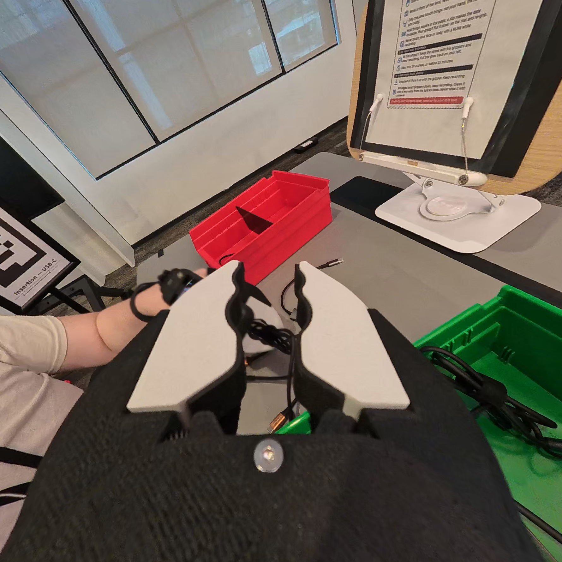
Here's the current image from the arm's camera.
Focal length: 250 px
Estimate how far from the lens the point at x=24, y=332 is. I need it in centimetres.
approximately 39.7 cm
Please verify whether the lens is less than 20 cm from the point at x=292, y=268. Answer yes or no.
no
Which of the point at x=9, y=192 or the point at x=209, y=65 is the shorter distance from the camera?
the point at x=9, y=192
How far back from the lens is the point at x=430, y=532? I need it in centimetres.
approximately 4.3 cm
